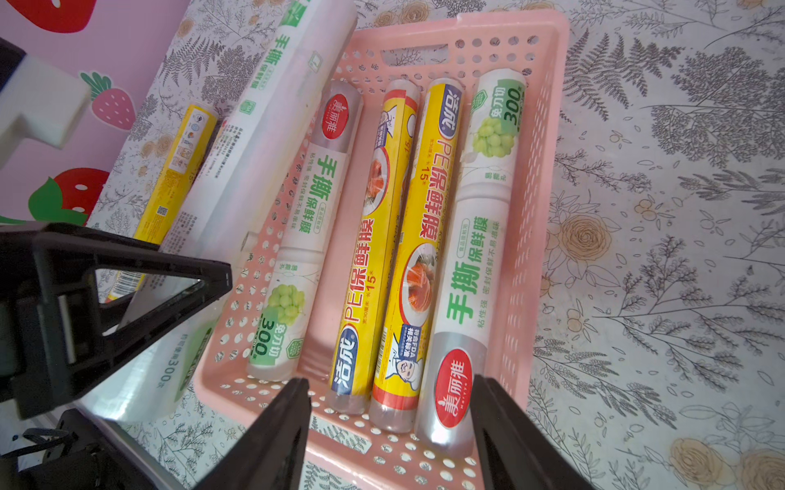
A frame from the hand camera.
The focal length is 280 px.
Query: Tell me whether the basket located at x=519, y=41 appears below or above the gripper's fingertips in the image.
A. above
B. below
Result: A
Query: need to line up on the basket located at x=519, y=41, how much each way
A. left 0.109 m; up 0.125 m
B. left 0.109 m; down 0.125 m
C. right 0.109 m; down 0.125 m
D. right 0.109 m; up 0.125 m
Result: D
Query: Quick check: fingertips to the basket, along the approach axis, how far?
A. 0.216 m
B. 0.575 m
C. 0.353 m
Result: A
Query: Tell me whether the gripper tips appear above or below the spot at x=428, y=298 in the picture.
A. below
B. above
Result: A
